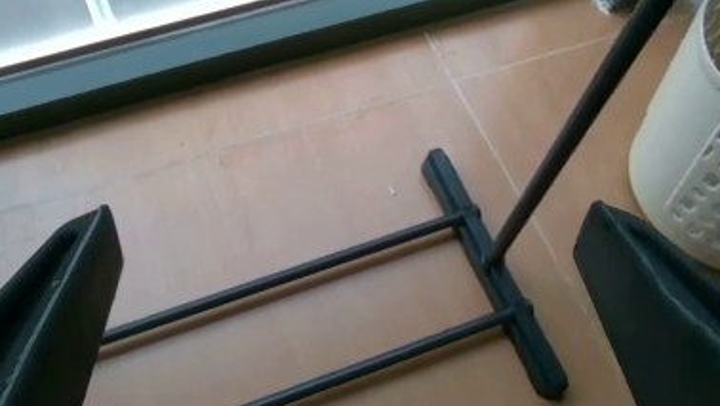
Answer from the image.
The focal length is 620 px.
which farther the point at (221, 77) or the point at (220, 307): The point at (221, 77).
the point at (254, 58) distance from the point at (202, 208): 16.6 cm.
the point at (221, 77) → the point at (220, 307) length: 24.0 cm.
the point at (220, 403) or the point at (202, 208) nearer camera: The point at (220, 403).
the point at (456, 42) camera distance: 66.9 cm.
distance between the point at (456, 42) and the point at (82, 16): 38.0 cm.
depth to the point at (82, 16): 61.5 cm.
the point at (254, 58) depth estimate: 62.0 cm.
